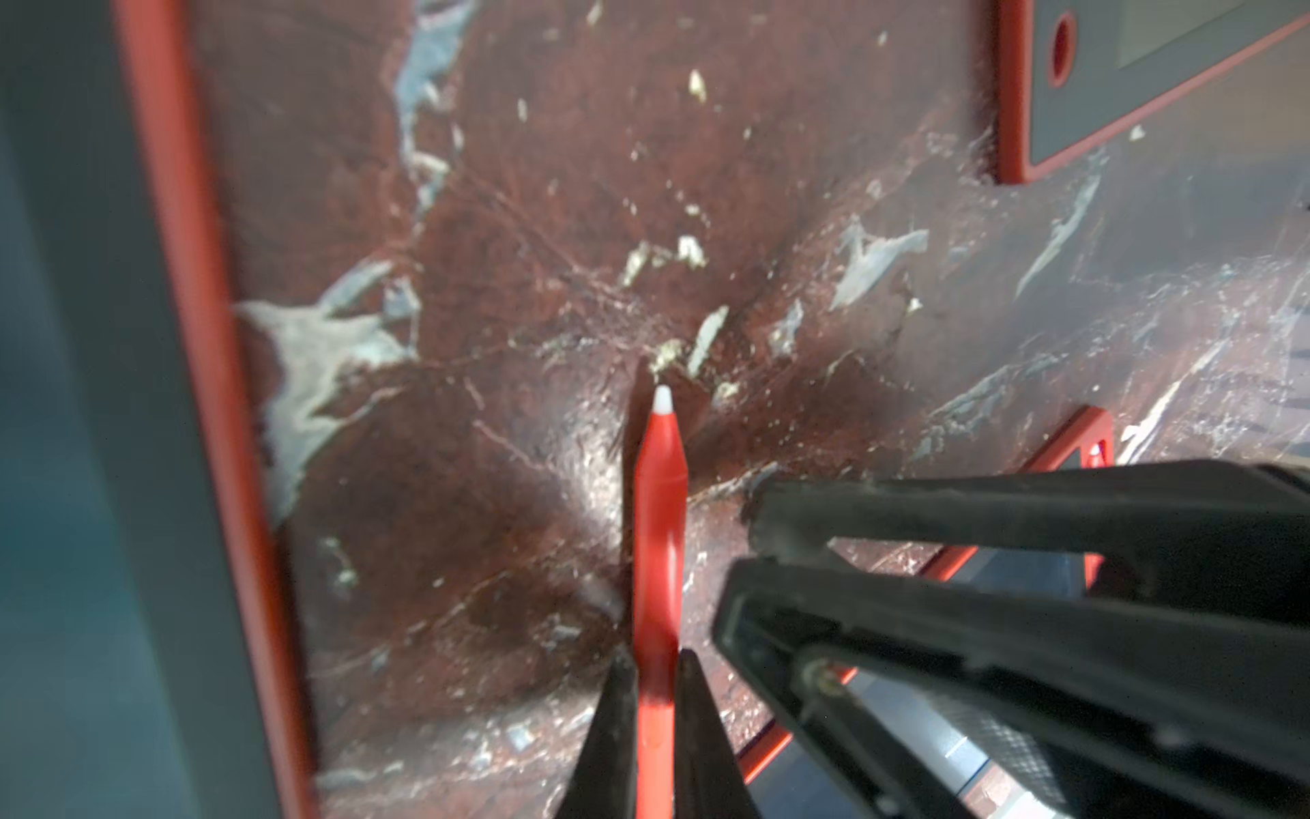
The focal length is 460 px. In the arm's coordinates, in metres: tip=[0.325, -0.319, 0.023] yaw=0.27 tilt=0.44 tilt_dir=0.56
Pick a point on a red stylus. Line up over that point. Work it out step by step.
Red stylus: pixel (659, 523)
Where the gripper would land: (645, 651)
Offset right in the picture: about 0.000 m
Offset up in the picture: about 0.034 m
Picture right, in the arm's axes = (cos(yaw), sin(yaw)) = (cos(0.27), sin(0.27)) = (0.964, 0.267)
Picture up, in the arm's axes = (-sin(yaw), cos(yaw)) = (-0.267, 0.964)
Move = offset right * picture right + offset up * picture up = 0.000 * (0.964, 0.267) + 0.034 * (-0.267, 0.964) = (-0.009, 0.033) m
Target = tip + move = (0.325, -0.319) + (-0.009, 0.033) = (0.316, -0.286) m
Distance to move = sqrt((-0.009)^2 + 0.033^2) = 0.034 m
Lined up before the move (within 0.02 m)? 0.034 >= 0.02, so no
